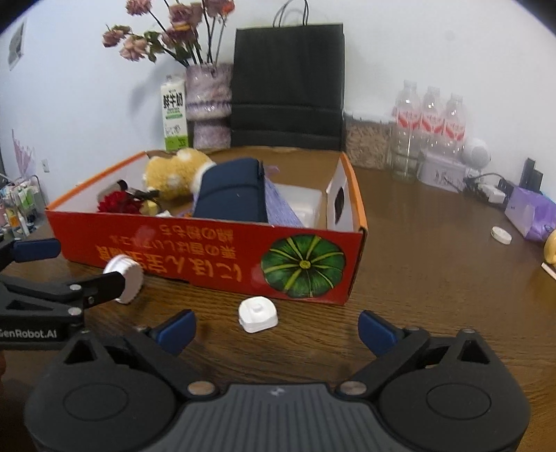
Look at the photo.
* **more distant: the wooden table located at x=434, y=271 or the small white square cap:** the wooden table
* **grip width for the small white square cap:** 3 centimetres
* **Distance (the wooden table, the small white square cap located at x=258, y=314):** 19 centimetres
